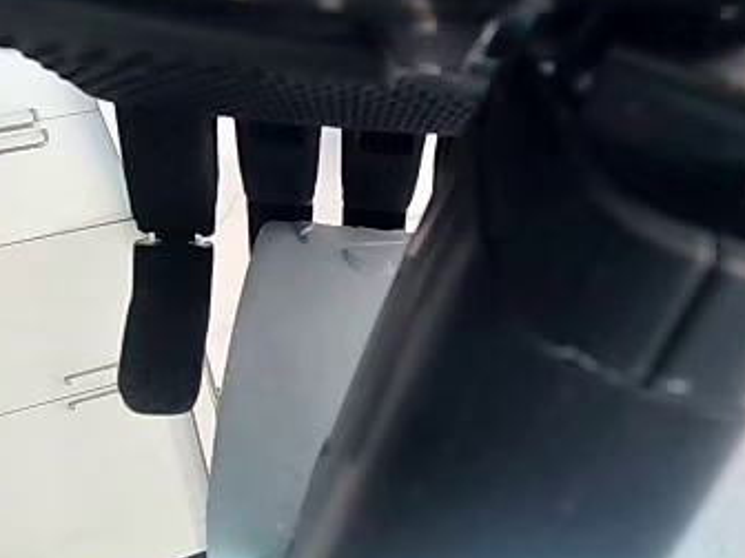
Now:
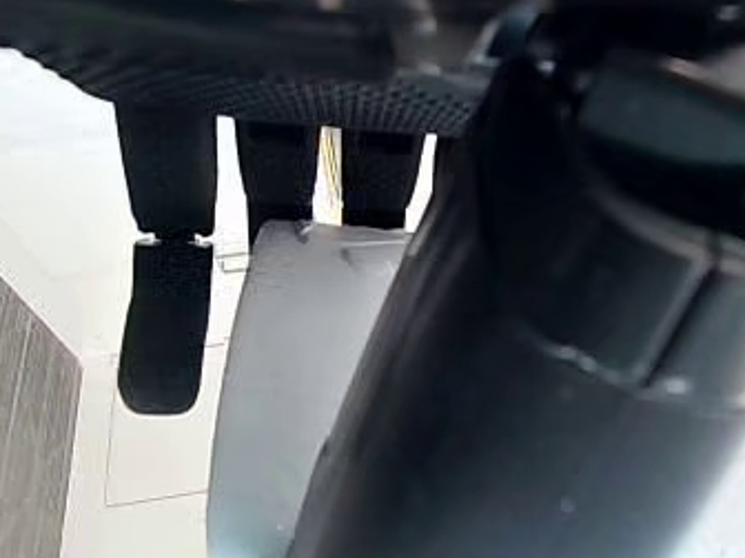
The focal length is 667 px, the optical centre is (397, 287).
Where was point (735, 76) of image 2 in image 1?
on the gripper
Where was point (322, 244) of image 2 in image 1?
moved
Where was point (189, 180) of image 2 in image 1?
on the gripper
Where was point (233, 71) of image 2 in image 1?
on the gripper
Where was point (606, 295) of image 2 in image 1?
on the gripper
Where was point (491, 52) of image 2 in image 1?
on the gripper
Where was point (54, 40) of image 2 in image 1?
on the gripper
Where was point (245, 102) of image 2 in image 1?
on the gripper
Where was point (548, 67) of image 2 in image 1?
on the gripper
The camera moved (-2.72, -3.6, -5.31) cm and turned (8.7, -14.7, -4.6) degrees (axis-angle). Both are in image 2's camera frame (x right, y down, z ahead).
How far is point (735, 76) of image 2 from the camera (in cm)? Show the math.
In image 1: it moves with the camera, so can't triangulate
Depth by eye: about 5.0 cm
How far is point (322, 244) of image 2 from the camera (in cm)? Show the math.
In image 1: it moved, so can't triangulate
Depth by eye: about 11.4 cm
